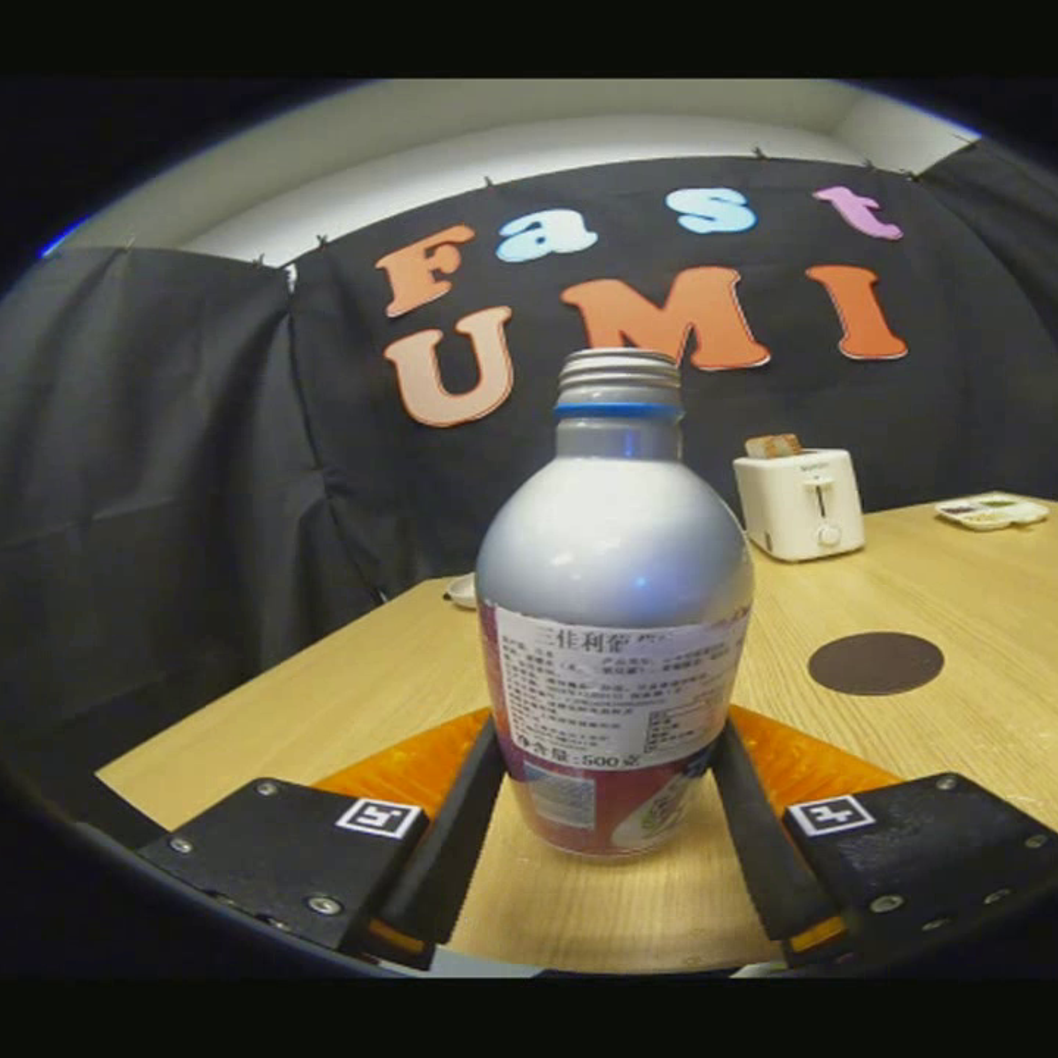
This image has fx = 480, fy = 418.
The silver bottle at pixel (612,617) is not as close as the white toaster to which side edge of the photo, left or right? -> Right
After swapping the silver bottle at pixel (612,617) with the white toaster, is the silver bottle at pixel (612,617) on the right or left side of the white toaster, as seen by the camera? -> Right
If the camera were focused on the silver bottle at pixel (612,617), would switching to the white toaster mean focusing nearer? -> No
